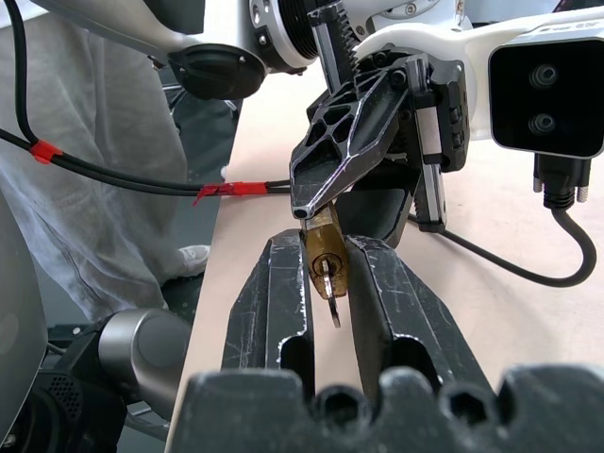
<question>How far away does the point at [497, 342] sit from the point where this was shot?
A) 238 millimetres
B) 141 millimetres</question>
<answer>A</answer>
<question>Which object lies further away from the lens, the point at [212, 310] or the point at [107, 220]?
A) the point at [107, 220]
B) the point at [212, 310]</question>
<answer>A</answer>
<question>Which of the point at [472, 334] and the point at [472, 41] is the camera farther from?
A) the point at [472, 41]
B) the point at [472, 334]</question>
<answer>B</answer>
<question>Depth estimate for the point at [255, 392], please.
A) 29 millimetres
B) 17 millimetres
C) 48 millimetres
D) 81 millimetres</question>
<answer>C</answer>
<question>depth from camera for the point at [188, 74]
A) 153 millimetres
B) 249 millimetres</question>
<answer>B</answer>
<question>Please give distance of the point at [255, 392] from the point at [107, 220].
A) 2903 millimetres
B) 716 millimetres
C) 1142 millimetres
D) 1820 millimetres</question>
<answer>B</answer>
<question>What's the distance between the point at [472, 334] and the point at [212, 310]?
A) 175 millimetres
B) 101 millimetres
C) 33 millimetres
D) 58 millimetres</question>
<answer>A</answer>
